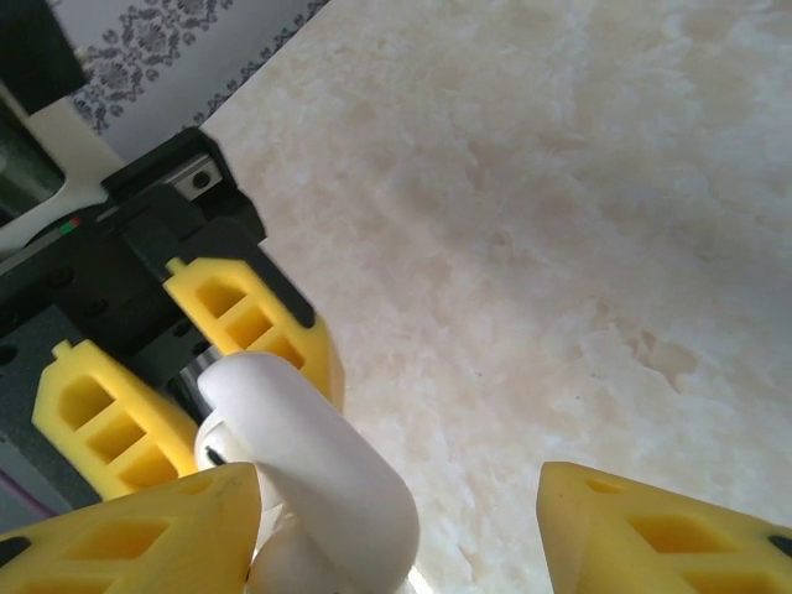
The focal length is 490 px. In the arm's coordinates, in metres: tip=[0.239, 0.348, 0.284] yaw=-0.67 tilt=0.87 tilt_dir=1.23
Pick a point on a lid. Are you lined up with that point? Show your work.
Lid: pixel (309, 458)
Spot straight below the gripper: (399, 486)
Offset right in the picture ≈ -0.013 m
Offset up in the picture ≈ 0.005 m
Picture right, in the arm's axes = (cos(yaw), sin(yaw)) = (cos(-0.67), sin(-0.67)) = (0.784, -0.621)
Picture up, in the arm's axes = (-sin(yaw), cos(yaw)) = (0.621, 0.784)
Move = offset right × picture right + offset up × picture up = -0.013 × (0.784, -0.621) + 0.005 × (0.621, 0.784) = (-0.007, 0.012) m
Target = tip + move = (0.239, 0.348) + (-0.007, 0.012) = (0.232, 0.360) m
Distance to move = √((-0.007)² + 0.012²) = 0.014 m
Lined up (within 0.02 m)? 0.014 < 0.02, so yes
